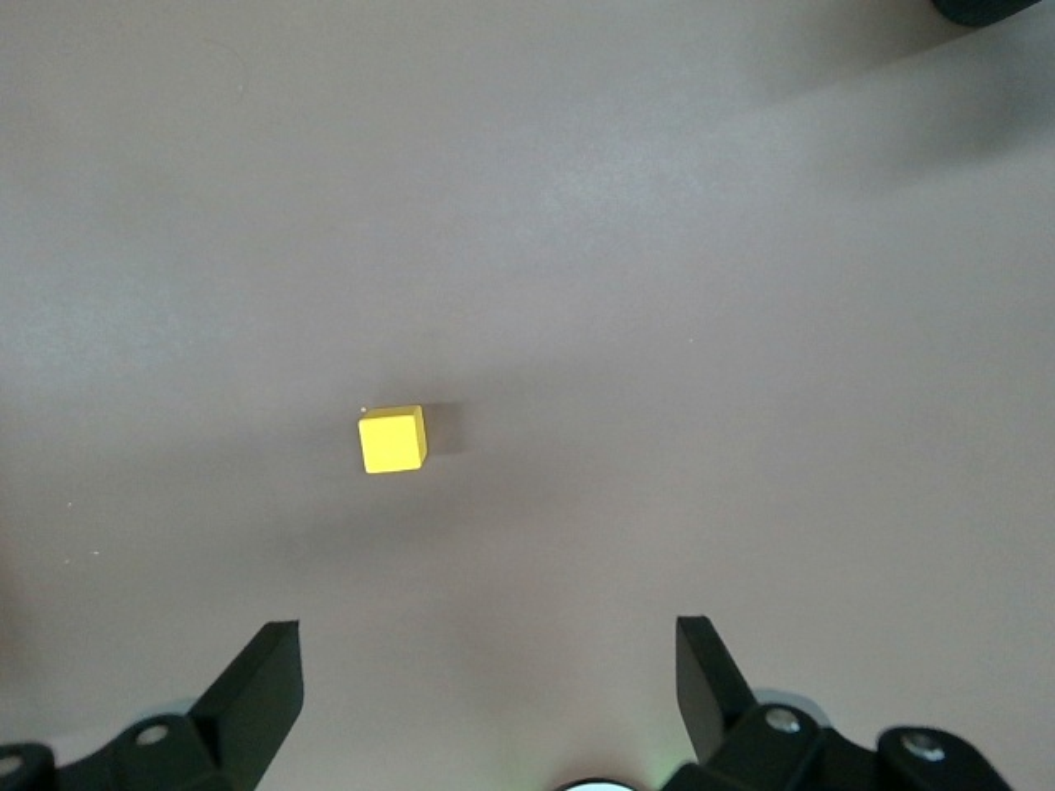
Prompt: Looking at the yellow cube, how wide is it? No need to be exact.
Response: Roughly 2 in.

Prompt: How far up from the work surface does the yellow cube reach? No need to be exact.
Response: It stands 2 in high.

